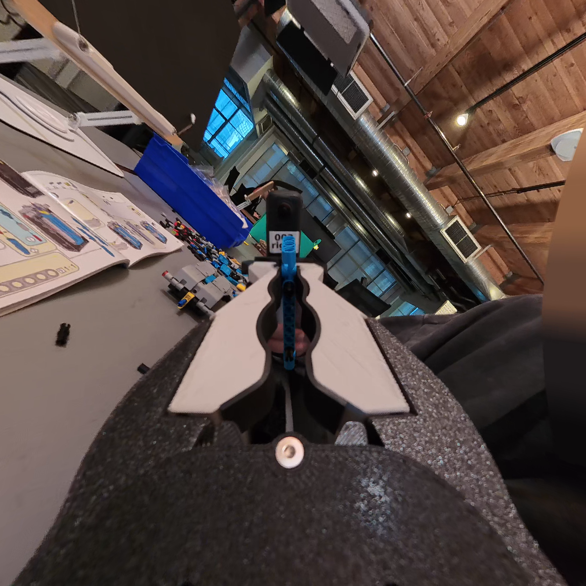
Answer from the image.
> The point at (90,489) is how far from the camera? A rough figure will do.
0.05 meters
> Estimate the distance from the camera to the point at (91,81). A rough figure will do.
3.53 meters
> what is distance of the point at (51,84) to the camera
A rough figure will do.
3.15 meters
> So which is further, the point at (158,55) or the point at (414,84)?
the point at (414,84)
> Ranking the point at (49,387) and the point at (146,305) by distance from the camera, which comes out farther?
the point at (146,305)
> In the actual world, the point at (146,305) is how far from the point at (90,489)? A rough figure will do.
0.23 meters
